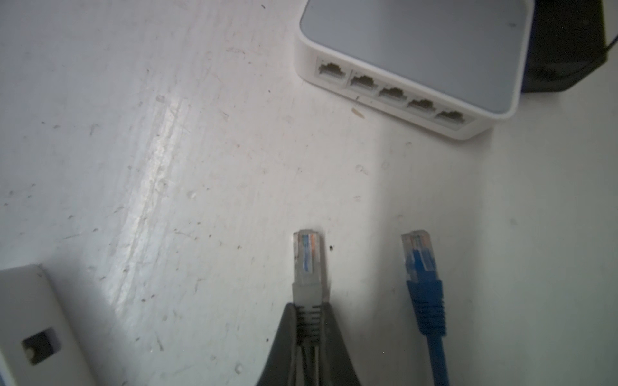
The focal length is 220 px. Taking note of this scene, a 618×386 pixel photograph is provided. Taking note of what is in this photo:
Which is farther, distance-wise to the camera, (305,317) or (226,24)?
(226,24)

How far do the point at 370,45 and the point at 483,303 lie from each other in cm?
13.5

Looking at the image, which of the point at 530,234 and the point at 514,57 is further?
the point at 530,234

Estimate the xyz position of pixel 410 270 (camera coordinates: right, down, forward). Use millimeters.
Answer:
(51, 37, 107)

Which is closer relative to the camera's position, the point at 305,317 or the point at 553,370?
the point at 305,317

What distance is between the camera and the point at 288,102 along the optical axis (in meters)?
0.11

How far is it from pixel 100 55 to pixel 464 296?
0.687 feet

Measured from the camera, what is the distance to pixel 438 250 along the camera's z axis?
0.12m

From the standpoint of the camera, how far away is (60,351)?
0.254 ft

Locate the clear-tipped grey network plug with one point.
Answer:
(308,257)

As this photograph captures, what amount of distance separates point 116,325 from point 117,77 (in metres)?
0.10

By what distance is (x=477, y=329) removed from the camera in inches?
4.45

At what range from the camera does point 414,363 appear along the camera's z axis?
105mm

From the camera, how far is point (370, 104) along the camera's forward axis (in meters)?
0.11

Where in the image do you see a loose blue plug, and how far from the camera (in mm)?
[419,257], 105 mm

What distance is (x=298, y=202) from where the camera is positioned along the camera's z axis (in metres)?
0.11

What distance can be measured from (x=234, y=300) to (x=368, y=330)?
64 millimetres

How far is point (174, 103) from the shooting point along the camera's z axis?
0.334ft

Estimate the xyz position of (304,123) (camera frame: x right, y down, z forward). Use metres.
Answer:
(-0.002, -0.032, 0.111)
